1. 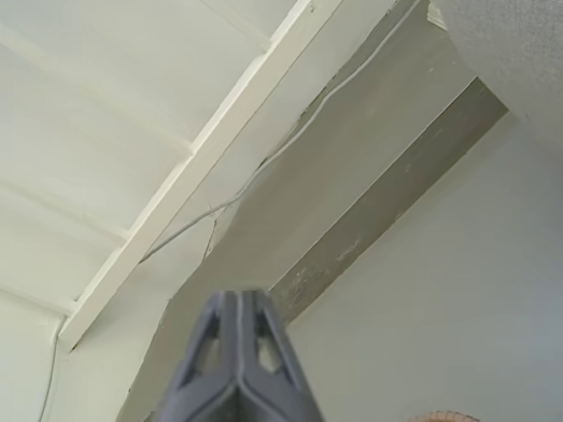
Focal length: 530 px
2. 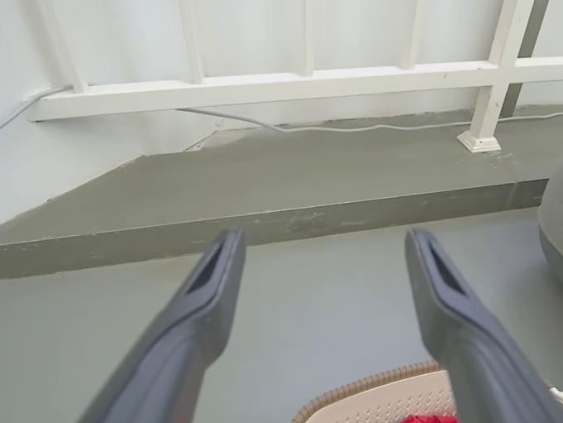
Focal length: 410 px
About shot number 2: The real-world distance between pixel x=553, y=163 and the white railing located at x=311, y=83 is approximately 532 millimeters.
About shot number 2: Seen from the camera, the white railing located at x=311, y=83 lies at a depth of 709 millimeters.
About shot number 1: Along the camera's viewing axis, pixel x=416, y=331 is 638 millimeters out.
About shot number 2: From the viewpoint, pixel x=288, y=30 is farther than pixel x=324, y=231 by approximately 132 millimeters.
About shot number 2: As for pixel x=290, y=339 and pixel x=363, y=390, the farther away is pixel x=290, y=339.
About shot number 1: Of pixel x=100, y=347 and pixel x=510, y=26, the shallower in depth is pixel x=510, y=26.
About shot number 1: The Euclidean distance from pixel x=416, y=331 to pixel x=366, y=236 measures 172 millimeters.
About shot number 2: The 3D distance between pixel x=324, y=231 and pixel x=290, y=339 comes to 228 millimeters.
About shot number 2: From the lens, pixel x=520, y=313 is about 596 millimeters away.
